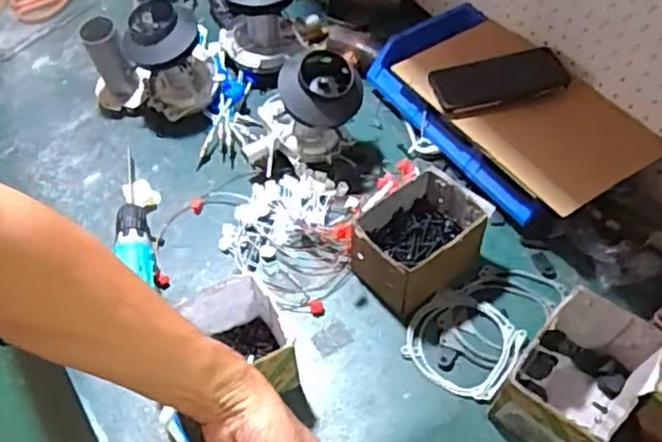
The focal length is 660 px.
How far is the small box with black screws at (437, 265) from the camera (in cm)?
80.0
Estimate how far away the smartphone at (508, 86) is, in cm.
86.8
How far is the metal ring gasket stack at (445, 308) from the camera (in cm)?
77.2
